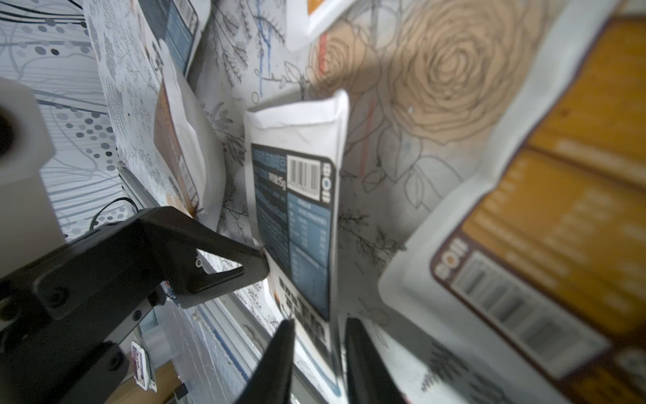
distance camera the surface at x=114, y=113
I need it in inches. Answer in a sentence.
The surface at x=114, y=113 has a depth from the camera of 16.0 in.

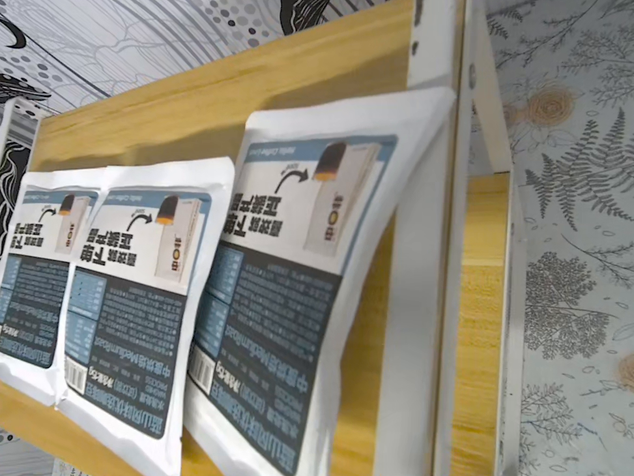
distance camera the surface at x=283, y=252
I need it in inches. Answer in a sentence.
The surface at x=283, y=252 has a depth from the camera of 5.9 in.

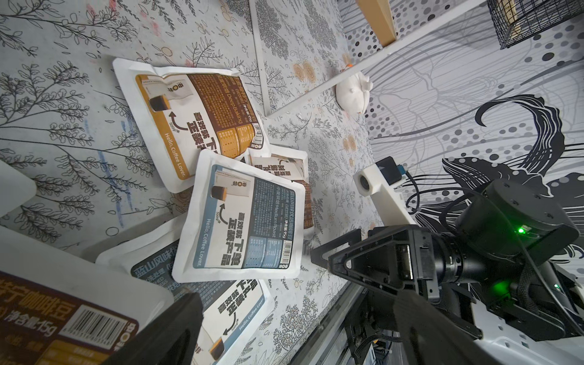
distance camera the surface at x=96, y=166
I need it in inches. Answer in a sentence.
The surface at x=96, y=166 has a depth from the camera of 5.4 in.

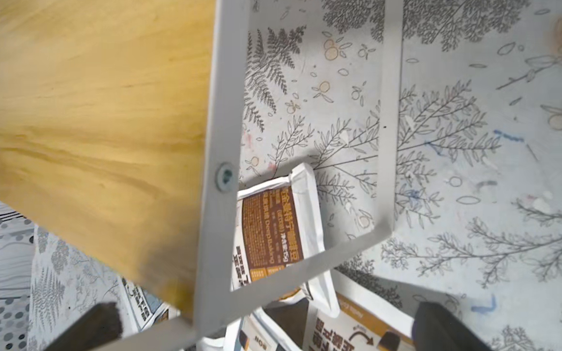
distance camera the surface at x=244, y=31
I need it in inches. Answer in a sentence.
The surface at x=244, y=31 has a depth from the camera of 3.3 in.

